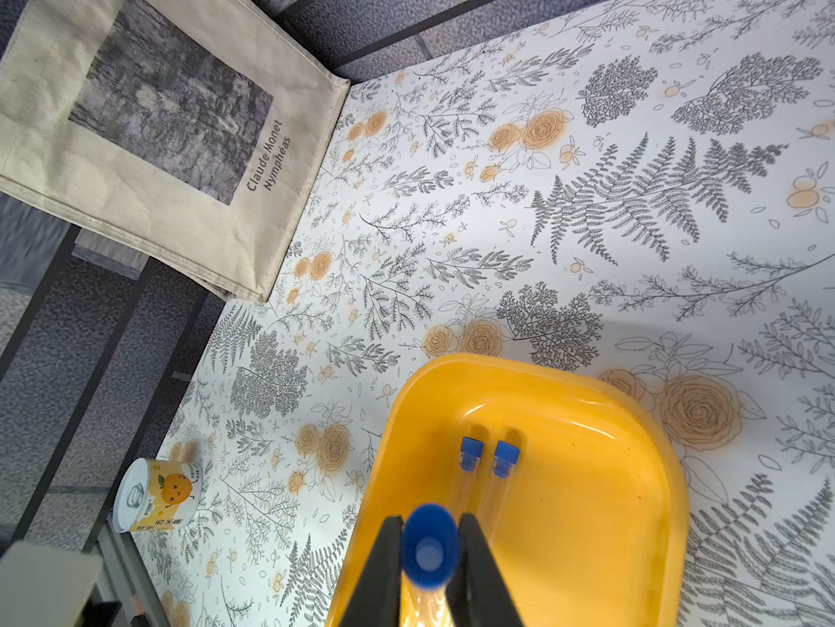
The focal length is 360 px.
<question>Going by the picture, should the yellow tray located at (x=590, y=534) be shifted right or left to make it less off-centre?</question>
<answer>left</answer>
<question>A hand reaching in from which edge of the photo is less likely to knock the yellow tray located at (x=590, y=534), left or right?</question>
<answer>left</answer>
